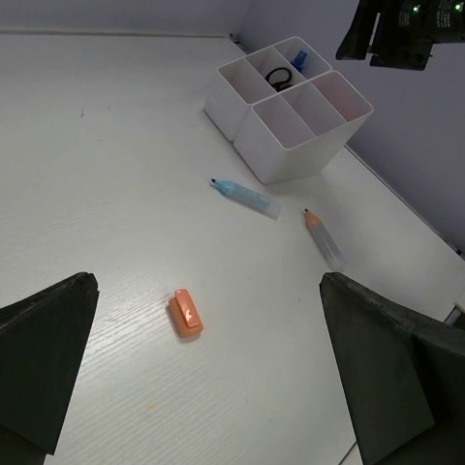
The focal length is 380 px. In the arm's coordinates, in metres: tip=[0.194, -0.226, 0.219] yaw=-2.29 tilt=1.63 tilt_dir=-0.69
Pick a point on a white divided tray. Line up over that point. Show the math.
White divided tray: at (288, 133)
Where the gripper would land: (117, 429)
Offset right in the image ≈ 0.159 m
Offset up in the image ≈ 0.395 m
Image right, in the arm's axes = (cos(yaw), sin(yaw)) = (cos(-2.29), sin(-2.29)) = (-0.659, -0.752)
Image up, in the arm's axes = (-sin(yaw), cos(yaw)) = (0.752, -0.659)
Move = offset right × image right + offset up × image up = 0.159 × (-0.659, -0.752) + 0.395 × (0.752, -0.659) = (0.192, -0.380) m
Target = tip + move = (0.194, -0.226) + (0.192, -0.380) = (0.386, -0.606) m
Distance to move = √(0.192² + (-0.380)²) = 0.426 m
Lined up before the move (within 0.02 m)? 0.426 ≥ 0.02, so no
